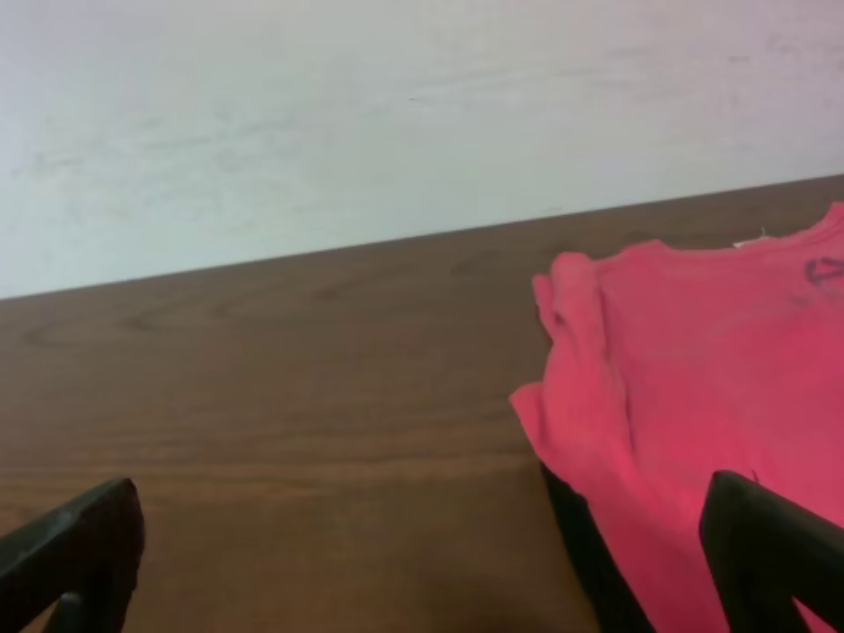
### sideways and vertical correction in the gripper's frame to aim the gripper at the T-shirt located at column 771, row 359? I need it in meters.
Move 0.217 m to the right and 0.099 m down.

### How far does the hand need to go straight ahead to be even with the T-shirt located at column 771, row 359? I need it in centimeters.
23.6 cm ahead.

